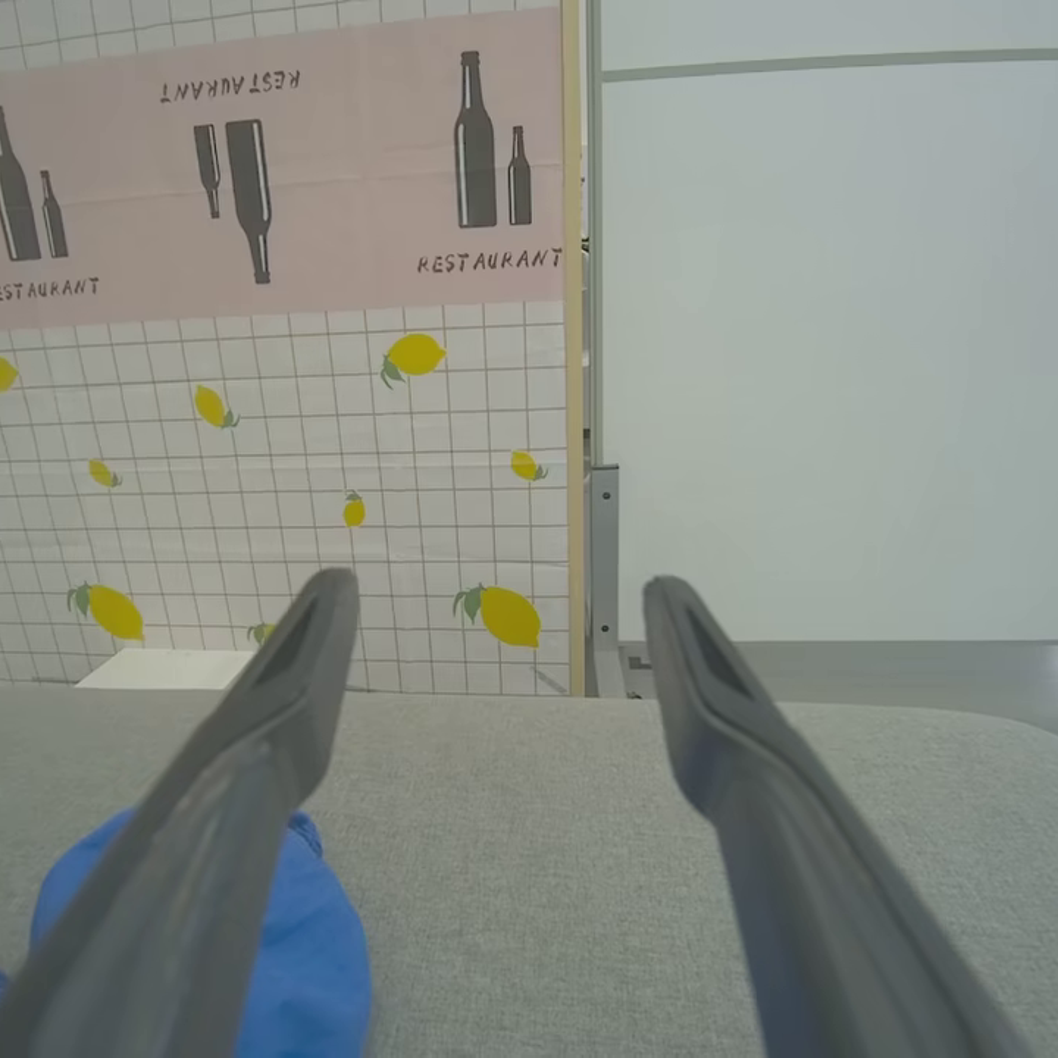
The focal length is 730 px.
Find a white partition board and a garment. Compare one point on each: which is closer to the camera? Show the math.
White partition board: at (1013, 288), depth ≈ 97.4 cm
Garment: at (307, 989), depth ≈ 23.3 cm
Comparison: 23.3 < 97.4
Closer: garment
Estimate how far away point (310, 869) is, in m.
0.278
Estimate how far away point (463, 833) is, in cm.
35.7
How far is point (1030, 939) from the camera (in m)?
0.282
